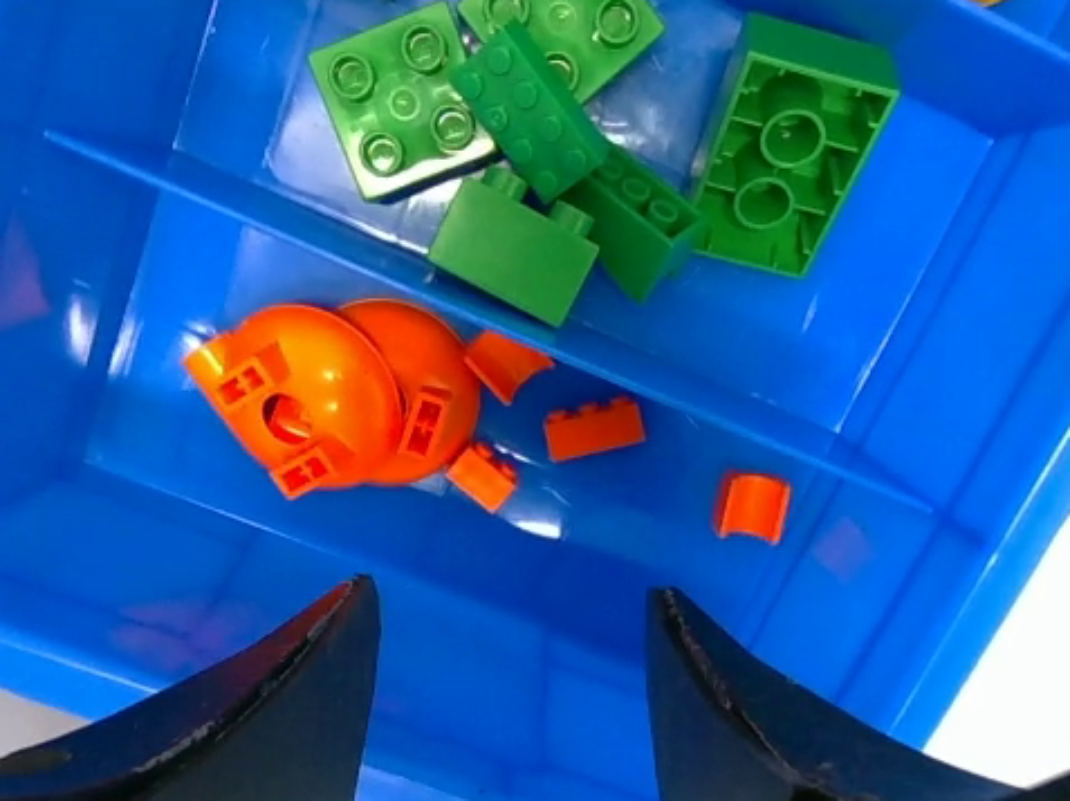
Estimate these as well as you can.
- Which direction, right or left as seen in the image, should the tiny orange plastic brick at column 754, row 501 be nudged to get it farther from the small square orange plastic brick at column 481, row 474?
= right
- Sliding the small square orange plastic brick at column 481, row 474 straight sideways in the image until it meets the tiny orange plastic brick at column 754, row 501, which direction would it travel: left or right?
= right
